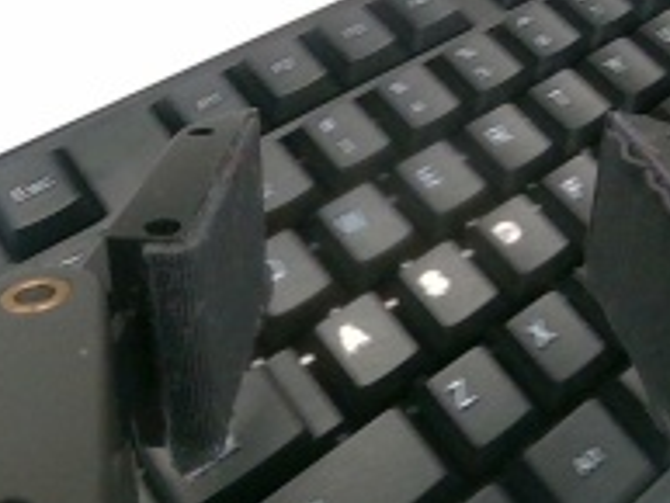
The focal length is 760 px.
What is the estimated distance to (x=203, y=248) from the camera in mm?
80

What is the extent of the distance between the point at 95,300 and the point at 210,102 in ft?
0.281

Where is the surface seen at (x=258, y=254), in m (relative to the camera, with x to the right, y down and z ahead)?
(-0.011, 0.000, 0.109)

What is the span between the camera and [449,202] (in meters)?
0.145

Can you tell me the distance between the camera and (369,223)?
142 mm

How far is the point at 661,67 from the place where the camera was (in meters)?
0.173

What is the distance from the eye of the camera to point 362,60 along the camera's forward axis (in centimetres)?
16.3

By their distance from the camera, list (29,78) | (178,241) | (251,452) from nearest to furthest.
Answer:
(178,241) < (251,452) < (29,78)

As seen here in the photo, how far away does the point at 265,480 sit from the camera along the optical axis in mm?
121

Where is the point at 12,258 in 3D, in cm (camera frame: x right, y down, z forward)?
(-5.8, 0.1, 13.9)

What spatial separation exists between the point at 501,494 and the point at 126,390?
6.8 centimetres

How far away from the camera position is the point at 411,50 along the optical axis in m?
0.171

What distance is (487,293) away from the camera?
137mm

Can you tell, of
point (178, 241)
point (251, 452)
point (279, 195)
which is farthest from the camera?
point (279, 195)

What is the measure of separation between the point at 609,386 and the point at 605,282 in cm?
3.4

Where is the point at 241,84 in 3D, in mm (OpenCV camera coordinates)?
(-20, -36, 163)

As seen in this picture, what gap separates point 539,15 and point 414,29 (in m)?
0.031

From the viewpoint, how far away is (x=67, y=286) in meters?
0.079

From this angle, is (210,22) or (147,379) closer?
(147,379)

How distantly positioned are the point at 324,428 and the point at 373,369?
13 millimetres

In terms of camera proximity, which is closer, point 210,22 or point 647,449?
point 647,449

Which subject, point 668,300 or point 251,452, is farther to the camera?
point 251,452

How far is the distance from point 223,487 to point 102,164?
0.068 meters
